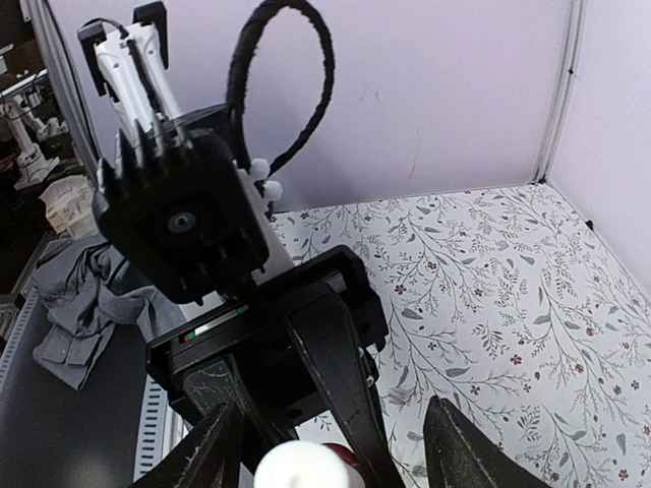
Operator: Which way is the white cap located at (319, 465) from the fingertips, left or right, and how far? Use m. Count right as positive.
Robot: -0.003
